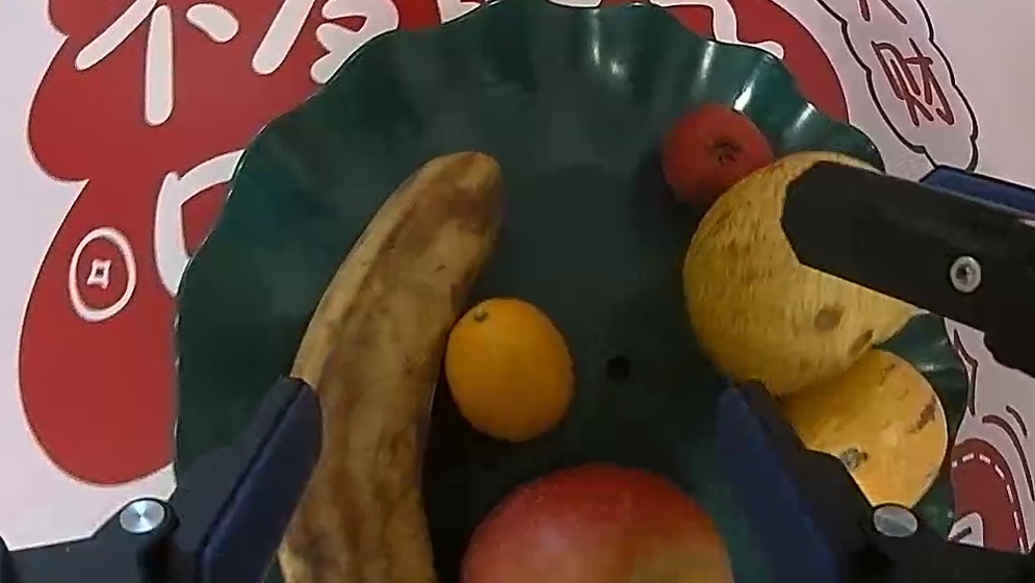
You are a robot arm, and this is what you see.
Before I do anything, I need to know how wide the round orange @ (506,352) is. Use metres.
0.030m.
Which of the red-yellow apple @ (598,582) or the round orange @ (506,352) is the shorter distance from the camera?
The red-yellow apple.
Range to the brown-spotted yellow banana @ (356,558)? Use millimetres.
120mm.
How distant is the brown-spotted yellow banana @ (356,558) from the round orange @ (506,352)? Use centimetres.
5.8cm.
